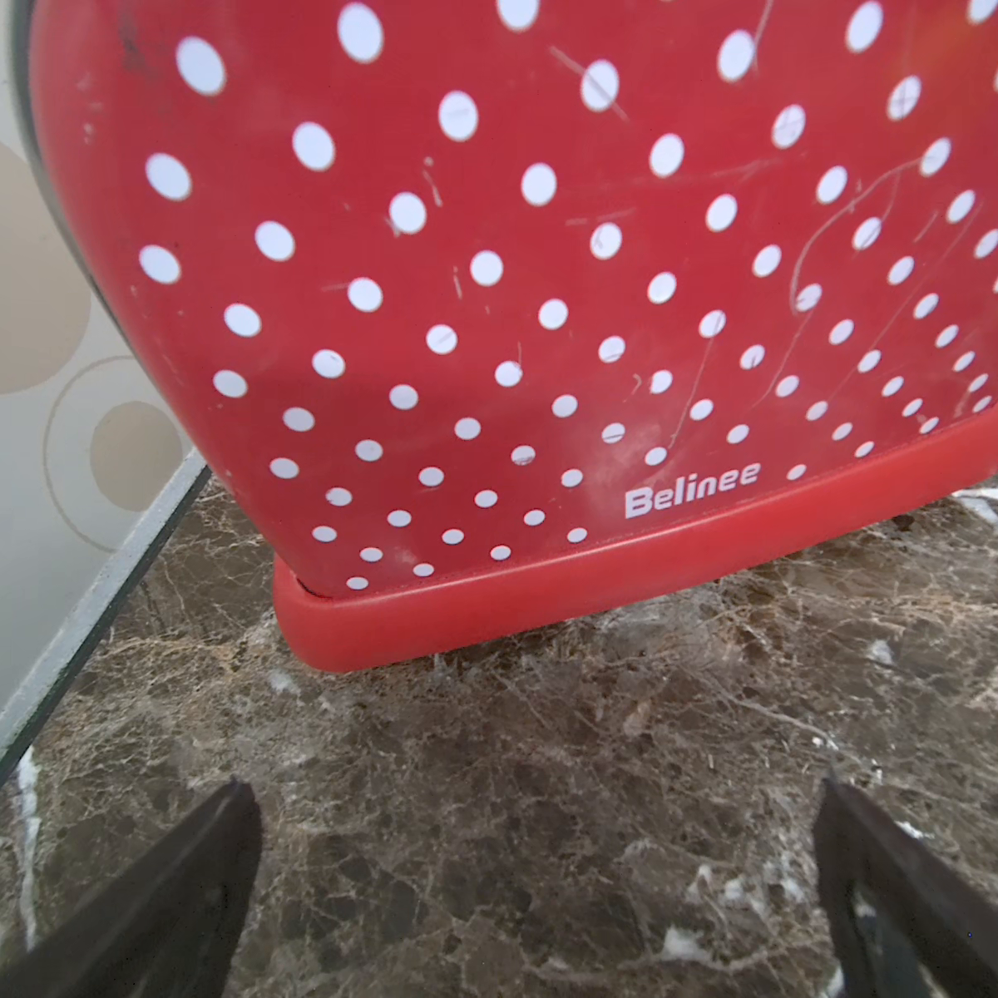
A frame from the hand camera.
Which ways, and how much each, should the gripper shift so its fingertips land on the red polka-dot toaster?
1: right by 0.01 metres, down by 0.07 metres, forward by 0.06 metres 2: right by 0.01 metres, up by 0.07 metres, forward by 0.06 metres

2

